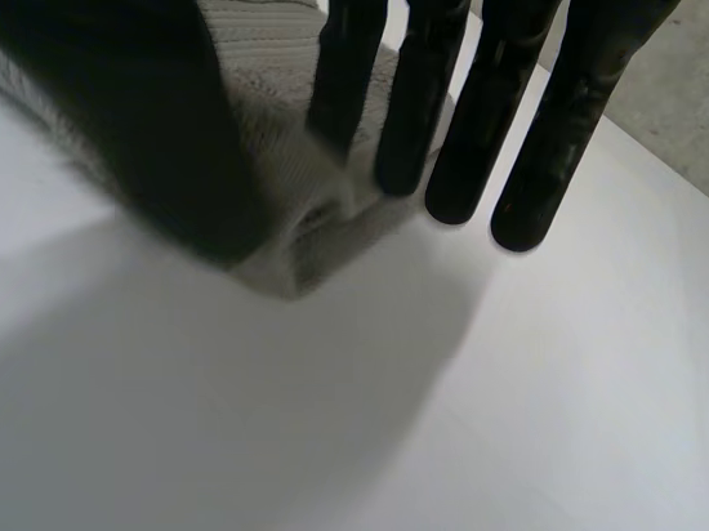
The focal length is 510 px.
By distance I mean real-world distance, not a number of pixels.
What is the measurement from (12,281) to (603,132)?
520 millimetres

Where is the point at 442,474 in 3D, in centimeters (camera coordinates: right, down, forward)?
(2.1, 4.9, 12.0)

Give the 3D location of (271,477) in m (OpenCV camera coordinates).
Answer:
(-0.016, 0.042, 0.101)

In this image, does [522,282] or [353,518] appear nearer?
[353,518]

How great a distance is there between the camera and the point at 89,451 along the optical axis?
0.089m

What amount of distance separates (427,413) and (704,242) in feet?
1.249

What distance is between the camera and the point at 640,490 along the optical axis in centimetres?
15.4

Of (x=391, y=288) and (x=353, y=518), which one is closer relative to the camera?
(x=353, y=518)

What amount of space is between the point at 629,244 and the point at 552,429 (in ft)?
0.626

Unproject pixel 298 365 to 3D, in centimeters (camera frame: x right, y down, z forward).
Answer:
(-1.3, 2.3, 12.0)

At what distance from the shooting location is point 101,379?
0.318ft

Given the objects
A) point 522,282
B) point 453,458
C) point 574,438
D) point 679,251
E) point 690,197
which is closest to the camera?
point 453,458

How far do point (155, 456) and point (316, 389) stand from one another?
0.038m

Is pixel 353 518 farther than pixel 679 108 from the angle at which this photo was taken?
No

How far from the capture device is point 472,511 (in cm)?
11.8

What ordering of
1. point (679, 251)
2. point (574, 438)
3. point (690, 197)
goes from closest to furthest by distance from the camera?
point (574, 438) → point (679, 251) → point (690, 197)

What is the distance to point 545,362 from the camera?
0.171 meters

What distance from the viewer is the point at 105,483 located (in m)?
0.087

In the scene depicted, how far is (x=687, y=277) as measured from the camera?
1.035 feet

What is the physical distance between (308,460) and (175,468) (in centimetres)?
2.7

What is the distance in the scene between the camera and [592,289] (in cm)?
22.9

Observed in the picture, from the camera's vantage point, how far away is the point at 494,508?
12.1cm

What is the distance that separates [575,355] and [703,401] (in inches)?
3.14
